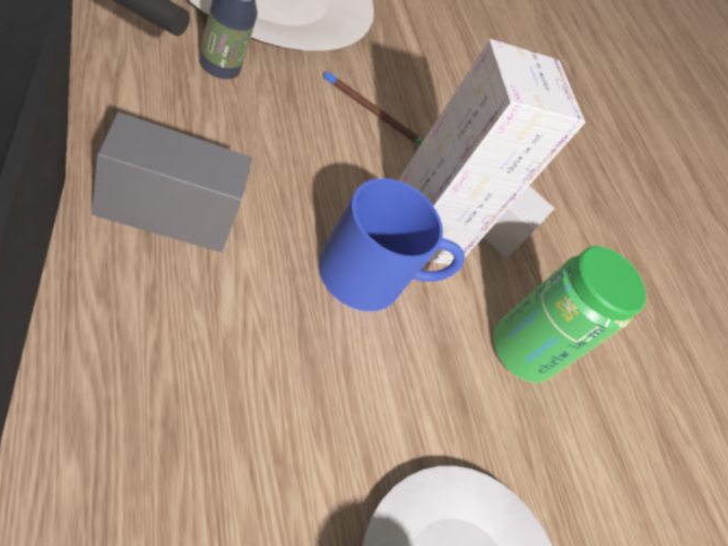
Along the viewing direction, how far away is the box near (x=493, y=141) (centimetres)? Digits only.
49.0
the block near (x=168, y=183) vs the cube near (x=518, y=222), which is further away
cube
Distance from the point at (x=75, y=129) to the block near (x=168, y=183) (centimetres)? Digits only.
13.8
